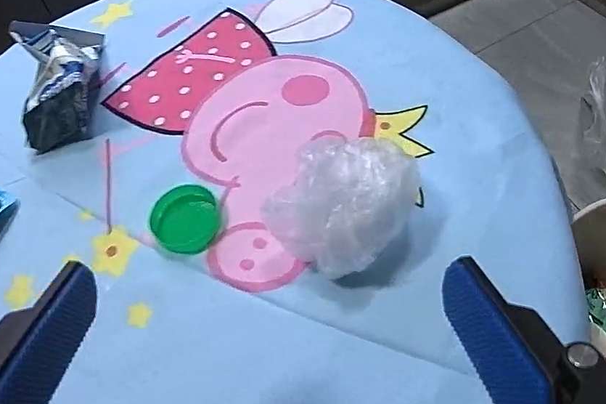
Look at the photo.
toward the wrapper @ (59, 91), the camera-relative depth direction for the plastic ball @ (343, 202): farther
Taking the plastic ball @ (343, 202) as reference, the wrapper @ (59, 91) appears on the left side in the photo.
Looking at the image, the plastic ball @ (343, 202) is positioned relative to the wrapper @ (59, 91) in this vertical direction: down.
